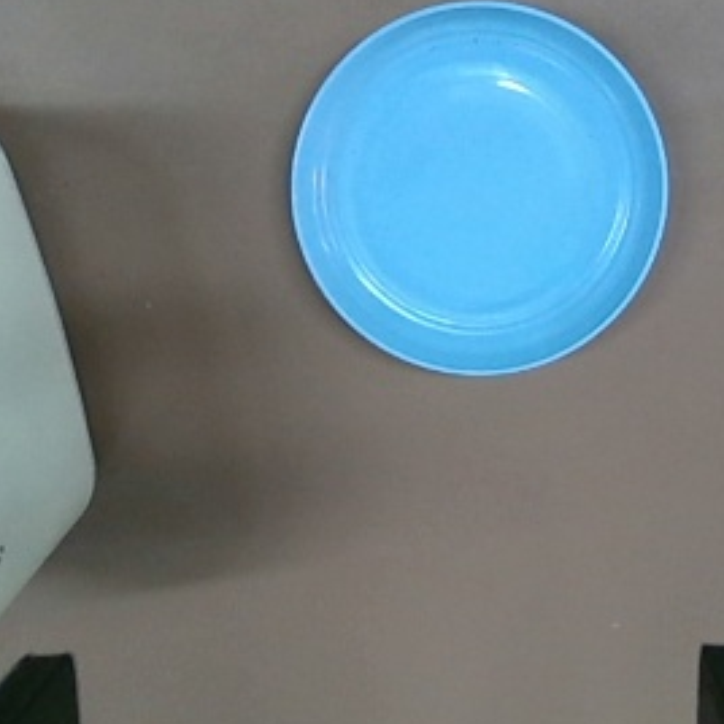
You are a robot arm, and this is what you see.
For the blue plate, the width is 19.8 centimetres.
